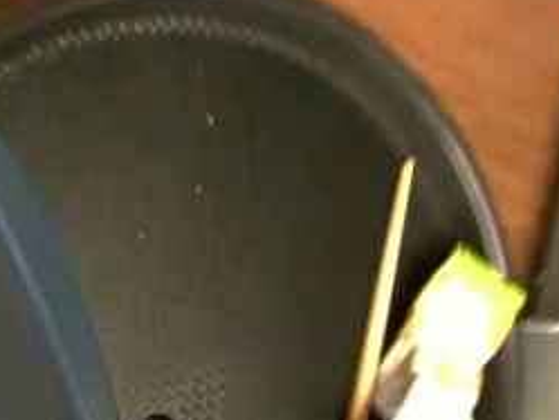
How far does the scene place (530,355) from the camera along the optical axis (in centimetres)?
42.0

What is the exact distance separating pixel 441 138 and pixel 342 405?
0.138 metres

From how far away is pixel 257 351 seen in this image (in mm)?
331

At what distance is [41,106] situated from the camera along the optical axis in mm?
266

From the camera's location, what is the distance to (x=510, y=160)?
1.431 feet

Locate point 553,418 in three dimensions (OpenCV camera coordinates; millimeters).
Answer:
(132, 104, 402)

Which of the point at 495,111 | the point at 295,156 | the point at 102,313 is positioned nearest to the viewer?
the point at 102,313

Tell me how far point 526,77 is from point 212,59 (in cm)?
20.9

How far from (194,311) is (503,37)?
24.1 cm

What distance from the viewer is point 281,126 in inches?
13.24

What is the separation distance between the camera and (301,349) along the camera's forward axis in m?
0.346

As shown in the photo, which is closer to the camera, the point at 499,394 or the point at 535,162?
the point at 499,394

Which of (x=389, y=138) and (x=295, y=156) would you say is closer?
(x=295, y=156)

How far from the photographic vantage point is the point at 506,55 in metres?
0.433

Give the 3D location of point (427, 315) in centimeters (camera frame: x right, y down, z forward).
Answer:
(6.6, 4.9, 36.7)

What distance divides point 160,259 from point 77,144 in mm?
59

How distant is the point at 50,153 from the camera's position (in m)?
0.268

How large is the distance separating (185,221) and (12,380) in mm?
206

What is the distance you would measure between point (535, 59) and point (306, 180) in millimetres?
179

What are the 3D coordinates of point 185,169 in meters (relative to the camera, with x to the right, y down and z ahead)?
(-0.041, -0.017, 0.306)

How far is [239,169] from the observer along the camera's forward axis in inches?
12.69

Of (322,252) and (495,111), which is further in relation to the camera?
(495,111)

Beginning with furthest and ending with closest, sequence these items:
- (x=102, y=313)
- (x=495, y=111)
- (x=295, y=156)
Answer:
(x=495, y=111) > (x=295, y=156) > (x=102, y=313)
